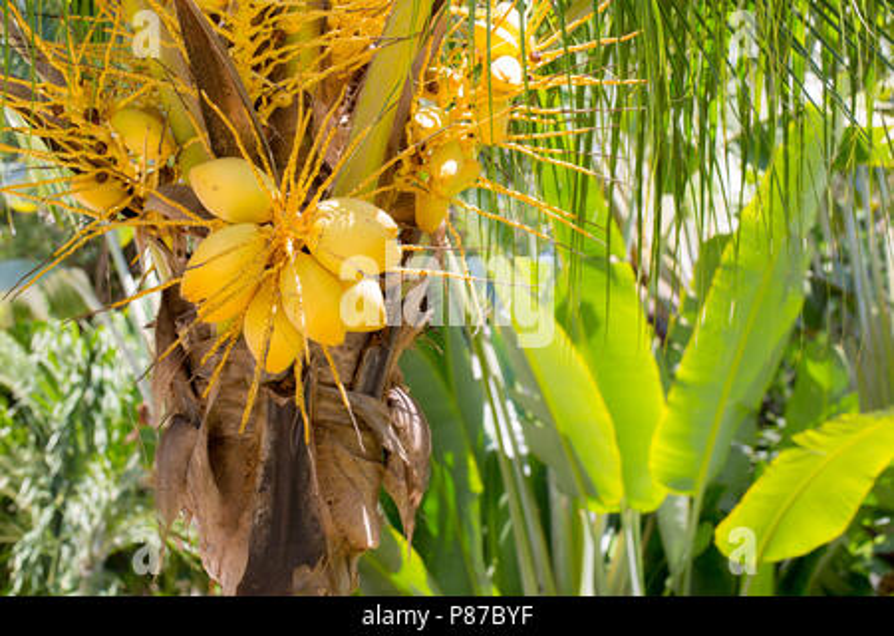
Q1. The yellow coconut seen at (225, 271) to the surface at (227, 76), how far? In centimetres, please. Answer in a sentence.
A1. The real-world distance between the yellow coconut seen at (225, 271) and the surface at (227, 76) is approximately 35.2 cm.

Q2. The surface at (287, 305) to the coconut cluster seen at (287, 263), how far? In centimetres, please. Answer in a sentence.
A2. The real-world distance between the surface at (287, 305) and the coconut cluster seen at (287, 263) is approximately 7.7 cm.

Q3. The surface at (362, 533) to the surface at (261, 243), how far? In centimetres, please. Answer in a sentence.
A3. The real-world distance between the surface at (362, 533) and the surface at (261, 243) is approximately 65.0 cm.

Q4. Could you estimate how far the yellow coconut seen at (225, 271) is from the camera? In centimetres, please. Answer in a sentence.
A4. The range from the camera to the yellow coconut seen at (225, 271) is 237.8 cm.

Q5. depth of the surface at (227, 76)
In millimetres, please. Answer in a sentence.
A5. The depth of the surface at (227, 76) is 2487 mm.

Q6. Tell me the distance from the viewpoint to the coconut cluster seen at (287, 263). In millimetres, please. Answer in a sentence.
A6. From where the picture was taken, the coconut cluster seen at (287, 263) is about 2423 mm away.

